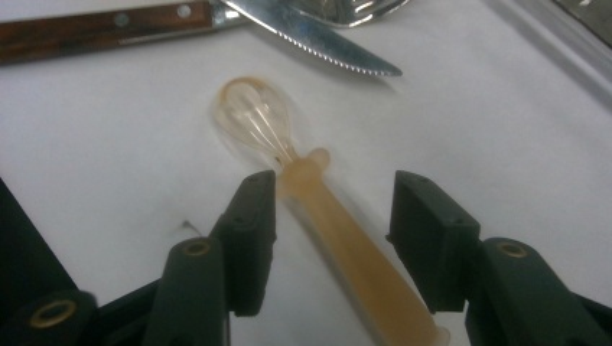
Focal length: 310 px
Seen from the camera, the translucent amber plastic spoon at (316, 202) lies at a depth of 0.126 metres.
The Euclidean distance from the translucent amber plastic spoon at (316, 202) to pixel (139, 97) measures 0.090 metres.
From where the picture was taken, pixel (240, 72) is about 0.140 metres away.
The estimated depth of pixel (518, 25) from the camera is 0.148 metres.
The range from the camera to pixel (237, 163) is 0.130 metres.
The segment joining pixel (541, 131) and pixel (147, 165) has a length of 0.169 metres.
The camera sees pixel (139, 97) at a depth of 0.136 metres.
